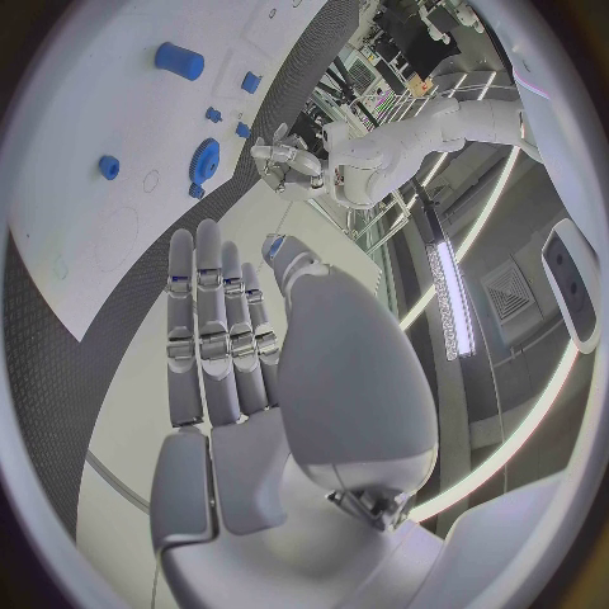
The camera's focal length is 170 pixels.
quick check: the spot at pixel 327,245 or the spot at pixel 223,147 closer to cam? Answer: spot at pixel 223,147
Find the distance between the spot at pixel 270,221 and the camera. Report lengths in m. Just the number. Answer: 1.306
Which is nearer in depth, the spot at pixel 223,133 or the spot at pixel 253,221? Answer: spot at pixel 223,133
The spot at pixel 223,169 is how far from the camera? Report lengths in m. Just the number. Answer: 0.298
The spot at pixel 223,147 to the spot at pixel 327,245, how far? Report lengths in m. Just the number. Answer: 1.165
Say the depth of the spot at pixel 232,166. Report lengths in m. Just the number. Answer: 0.332
